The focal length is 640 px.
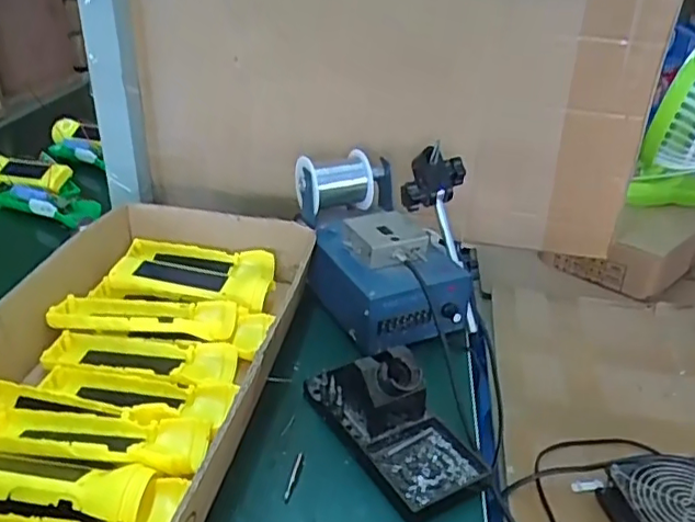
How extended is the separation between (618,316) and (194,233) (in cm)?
68.2

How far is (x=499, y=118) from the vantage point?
0.682m

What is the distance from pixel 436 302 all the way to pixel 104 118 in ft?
1.534

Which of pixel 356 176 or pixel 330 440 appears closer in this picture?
pixel 330 440

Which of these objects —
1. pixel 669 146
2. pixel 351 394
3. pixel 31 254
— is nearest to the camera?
pixel 351 394

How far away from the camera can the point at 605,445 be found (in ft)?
2.533

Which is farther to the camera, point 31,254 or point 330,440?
point 31,254

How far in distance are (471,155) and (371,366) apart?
39.2cm

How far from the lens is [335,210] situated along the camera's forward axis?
2.382ft

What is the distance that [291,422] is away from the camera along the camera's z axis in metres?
0.532

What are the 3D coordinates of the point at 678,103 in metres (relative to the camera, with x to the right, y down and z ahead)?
(0.626, -0.298, 1.222)

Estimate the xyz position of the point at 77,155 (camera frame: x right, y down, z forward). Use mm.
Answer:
(-452, -177, 1079)

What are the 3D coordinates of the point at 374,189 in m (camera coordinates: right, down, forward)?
(0.030, -0.082, 0.732)

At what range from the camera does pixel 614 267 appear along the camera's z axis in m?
1.124

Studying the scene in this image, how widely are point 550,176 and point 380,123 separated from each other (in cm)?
23.3

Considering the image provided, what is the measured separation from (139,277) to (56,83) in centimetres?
87.2

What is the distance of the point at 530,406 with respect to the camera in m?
0.820

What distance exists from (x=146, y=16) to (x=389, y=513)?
0.601 metres

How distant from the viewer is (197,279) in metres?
0.671

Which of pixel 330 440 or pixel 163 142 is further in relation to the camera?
pixel 163 142

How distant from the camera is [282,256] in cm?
69.5

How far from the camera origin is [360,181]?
2.346 ft

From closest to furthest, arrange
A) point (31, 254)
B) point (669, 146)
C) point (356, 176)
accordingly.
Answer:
point (356, 176), point (31, 254), point (669, 146)
